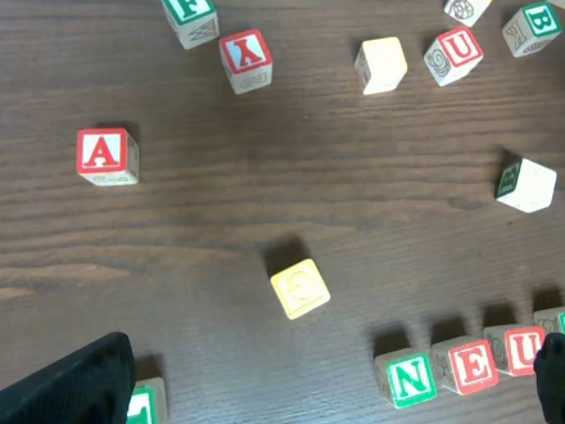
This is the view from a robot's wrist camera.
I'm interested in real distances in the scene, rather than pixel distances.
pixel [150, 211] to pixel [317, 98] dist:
15.2 centimeters
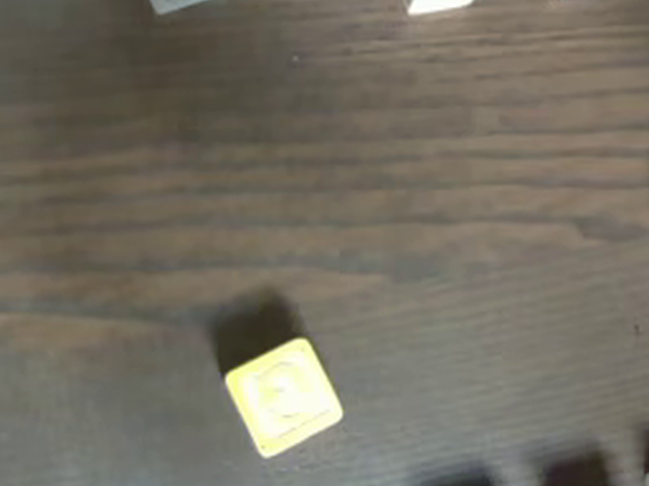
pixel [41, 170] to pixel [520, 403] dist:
19.9 centimeters
